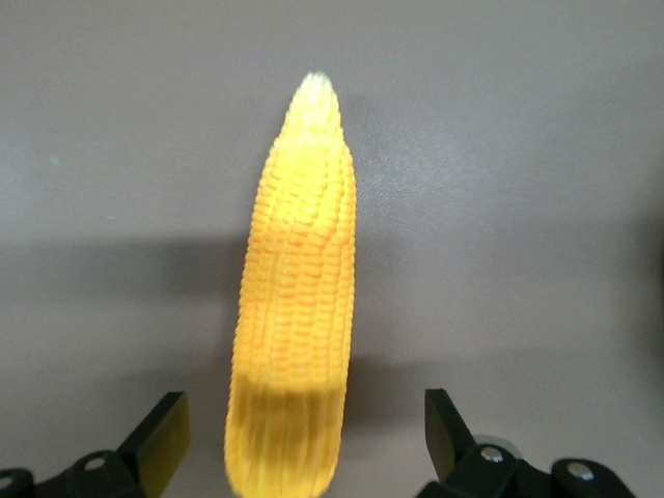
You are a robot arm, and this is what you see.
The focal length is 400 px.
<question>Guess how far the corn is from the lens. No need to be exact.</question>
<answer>146mm</answer>
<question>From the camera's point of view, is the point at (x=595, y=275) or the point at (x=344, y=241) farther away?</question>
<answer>the point at (x=595, y=275)</answer>
